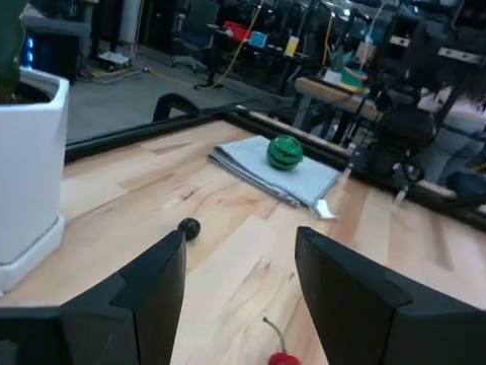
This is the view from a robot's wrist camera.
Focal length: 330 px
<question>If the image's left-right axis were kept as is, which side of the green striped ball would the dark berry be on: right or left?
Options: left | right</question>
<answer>left</answer>
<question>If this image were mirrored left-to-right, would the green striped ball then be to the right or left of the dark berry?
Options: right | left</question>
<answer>left</answer>
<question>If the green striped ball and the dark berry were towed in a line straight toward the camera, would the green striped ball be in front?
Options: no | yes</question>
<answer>no</answer>
